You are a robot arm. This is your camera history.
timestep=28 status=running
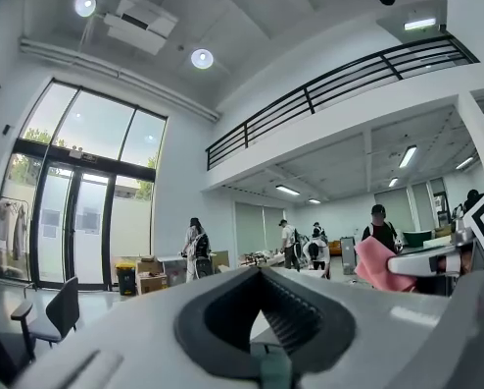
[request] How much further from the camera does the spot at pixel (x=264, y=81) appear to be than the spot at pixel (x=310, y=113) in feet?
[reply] approx. 2.9 feet
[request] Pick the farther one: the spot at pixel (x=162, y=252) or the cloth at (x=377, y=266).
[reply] the spot at pixel (x=162, y=252)
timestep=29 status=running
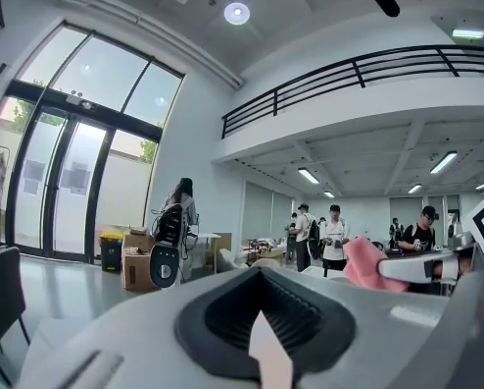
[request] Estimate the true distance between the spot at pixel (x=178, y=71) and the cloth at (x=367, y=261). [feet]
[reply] approx. 14.5 feet
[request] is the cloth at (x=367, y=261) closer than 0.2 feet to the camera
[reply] no
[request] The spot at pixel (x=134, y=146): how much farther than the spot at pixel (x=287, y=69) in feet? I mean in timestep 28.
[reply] approx. 1.5 feet
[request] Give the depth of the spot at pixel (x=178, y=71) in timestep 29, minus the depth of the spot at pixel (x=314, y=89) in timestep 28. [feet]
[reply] 2.7 feet
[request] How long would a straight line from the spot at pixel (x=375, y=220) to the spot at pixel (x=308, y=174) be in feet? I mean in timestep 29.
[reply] approx. 12.6 feet
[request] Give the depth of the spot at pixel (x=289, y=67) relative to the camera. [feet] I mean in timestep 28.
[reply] approx. 8.5 feet
